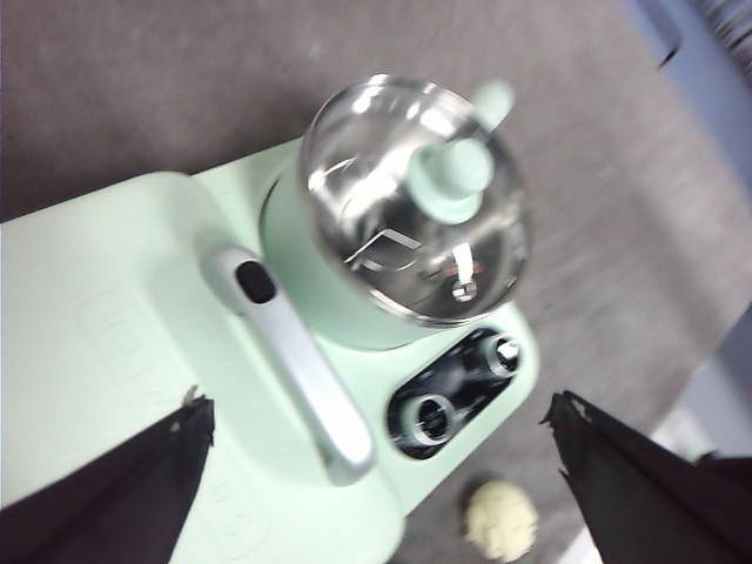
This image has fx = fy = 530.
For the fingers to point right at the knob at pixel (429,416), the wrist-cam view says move down.
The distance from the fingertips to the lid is nineteen centimetres.
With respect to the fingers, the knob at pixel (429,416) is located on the right.
